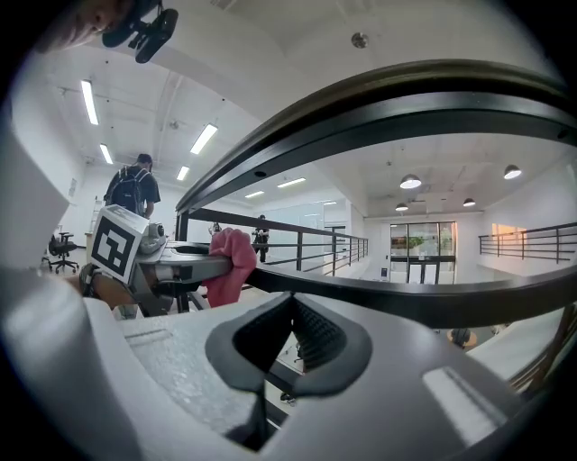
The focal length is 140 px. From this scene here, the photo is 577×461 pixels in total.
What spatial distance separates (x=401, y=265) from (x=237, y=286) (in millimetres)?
7368

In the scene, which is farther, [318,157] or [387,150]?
[387,150]

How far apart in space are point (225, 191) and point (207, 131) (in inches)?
105.54

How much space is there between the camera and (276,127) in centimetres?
15.4

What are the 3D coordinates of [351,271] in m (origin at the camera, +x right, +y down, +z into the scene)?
(1.334, 1.009, 2.923)

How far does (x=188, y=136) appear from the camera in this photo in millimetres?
2637

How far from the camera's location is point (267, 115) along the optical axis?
120.9 cm

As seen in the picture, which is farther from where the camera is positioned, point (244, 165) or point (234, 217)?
point (234, 217)

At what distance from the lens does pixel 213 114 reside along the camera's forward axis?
217.3 cm

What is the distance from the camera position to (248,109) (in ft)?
3.550

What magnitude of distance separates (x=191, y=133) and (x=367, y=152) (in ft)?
14.424

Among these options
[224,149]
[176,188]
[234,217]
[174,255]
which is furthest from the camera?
[176,188]

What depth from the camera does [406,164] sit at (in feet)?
9.393

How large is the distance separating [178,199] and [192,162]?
1949 millimetres

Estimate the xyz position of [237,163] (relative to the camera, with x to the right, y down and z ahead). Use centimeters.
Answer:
(-9.7, -11.3, 21.6)

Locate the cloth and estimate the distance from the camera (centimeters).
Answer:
(232, 264), 19.4 centimeters

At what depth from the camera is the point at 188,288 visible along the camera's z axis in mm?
178

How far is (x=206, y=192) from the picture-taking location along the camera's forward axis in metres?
0.325
